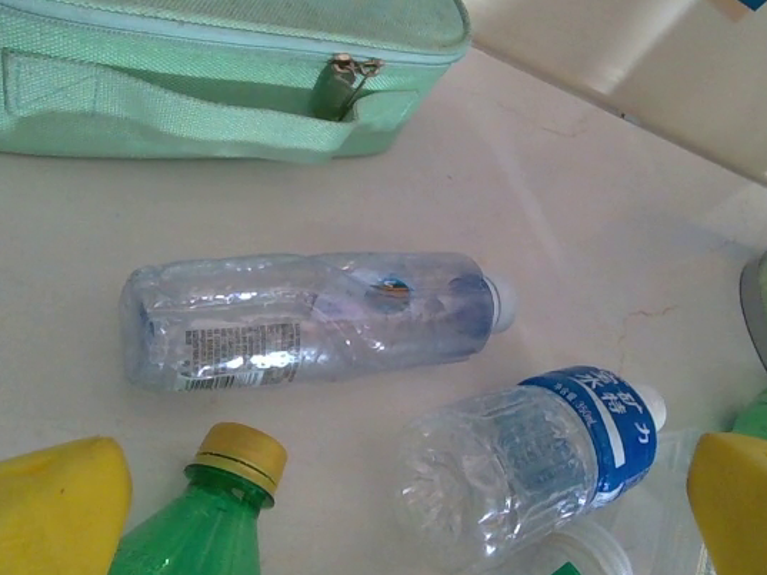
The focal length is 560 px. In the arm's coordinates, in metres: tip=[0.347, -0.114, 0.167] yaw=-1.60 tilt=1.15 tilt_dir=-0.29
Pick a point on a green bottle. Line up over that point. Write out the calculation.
Green bottle: pixel (194, 550)
Where the gripper would land: (234, 553)
Error right in the image: about -0.012 m
Error up in the image: about 0.000 m
Image right, in the arm's axes = (cos(yaw), sin(yaw)) = (cos(-1.60), sin(-1.60)) = (-0.029, -1.000)
Image up, in the arm's axes = (-sin(yaw), cos(yaw)) = (1.000, -0.029)
Move = error right * image right + error up * image up = -0.012 * (-0.029, -1.000) + 0.000 * (1.000, -0.029) = (0.000, 0.012) m
Goal = tip + move = (0.347, -0.114) + (0.000, 0.012) = (0.347, -0.102) m
Distance to move = sqrt(0.000^2 + 0.012^2) = 0.012 m
Lined up before the move (within 0.02 m)? 0.012 < 0.02, so yes
